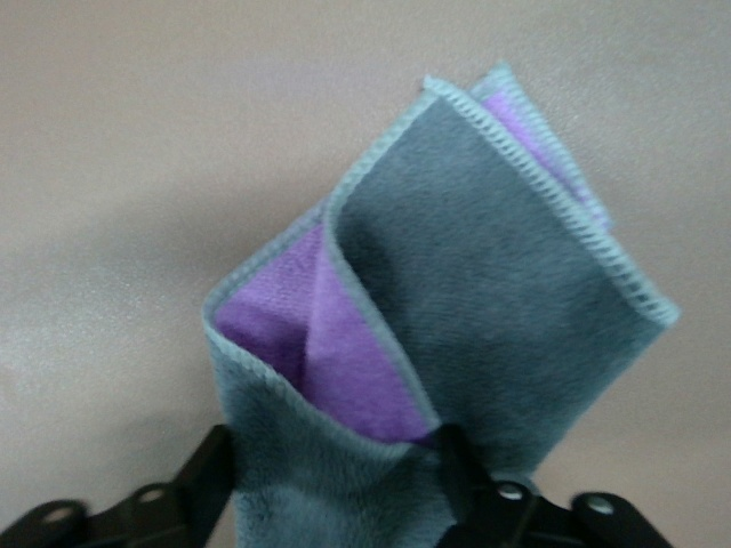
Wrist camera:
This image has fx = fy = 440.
**Say the depth of the surface at 398,333. (Unit: centimetres) Tell me briefly.**
The surface at 398,333 sits about 13.4 cm away.

**I'm wondering how far the surface at 241,401 is from the surface at 424,217. (Unit: centimetres) Tell me briefly.**
Roughly 7.6 cm in a straight line.

**What depth would a depth sensor at the camera report for the surface at 326,147, in centimetres? Tell me briefly.**
13.6 cm.

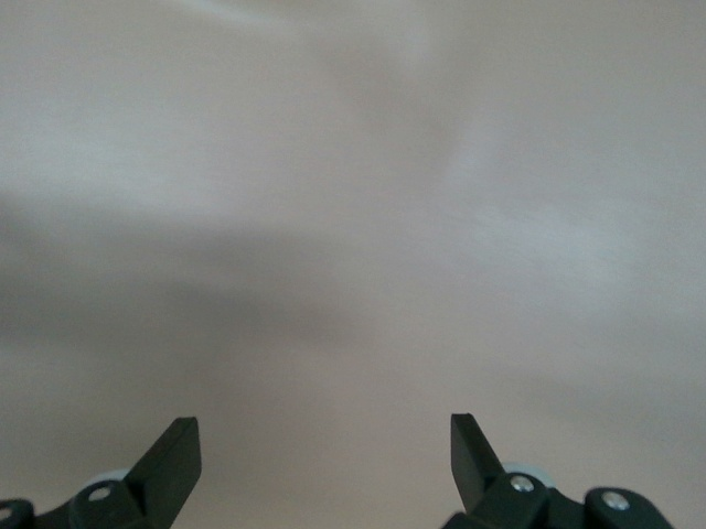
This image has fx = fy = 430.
**Say the depth of the surface at 256,211. (Unit: centimetres) Tell me briefly.**
The surface at 256,211 sits about 44.0 cm away.

**I'm wondering how far the surface at 84,245 is from the surface at 140,358. (Unit: centimetres) Tell me briefly.**
Roughly 13.5 cm in a straight line.

**What depth would a depth sensor at the camera report for the surface at 84,245, in centimetres? Tell me briefly.**
45.2 cm.

